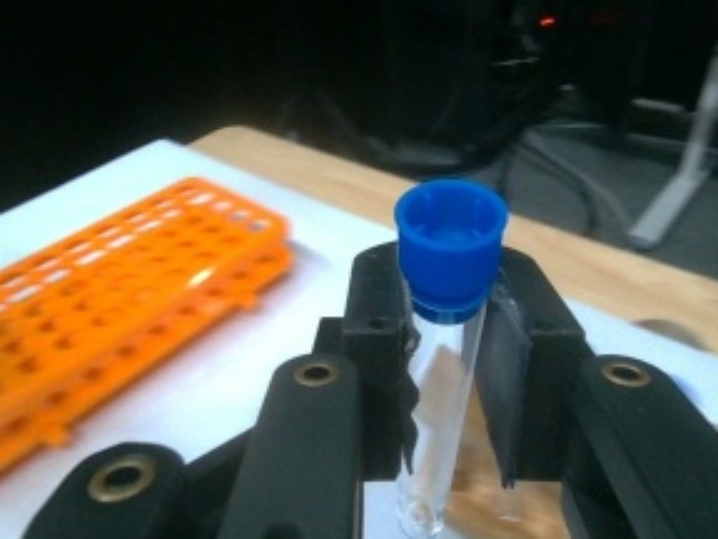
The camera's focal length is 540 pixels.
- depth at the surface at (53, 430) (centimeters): 30.6
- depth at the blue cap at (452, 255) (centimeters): 7.2
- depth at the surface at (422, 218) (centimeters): 7.7
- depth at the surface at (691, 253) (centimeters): 132.0
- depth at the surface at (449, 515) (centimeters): 24.8
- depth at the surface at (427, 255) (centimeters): 7.3
